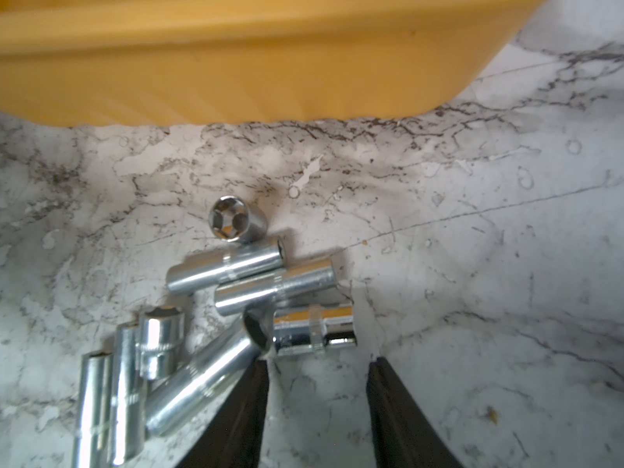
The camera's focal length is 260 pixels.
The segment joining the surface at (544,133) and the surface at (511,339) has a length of 7.7 cm.
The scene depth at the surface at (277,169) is 11.5 cm.
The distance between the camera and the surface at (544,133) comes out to 10.2 cm.
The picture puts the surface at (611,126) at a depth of 9.9 cm.
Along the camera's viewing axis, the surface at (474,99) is 10.6 cm out.
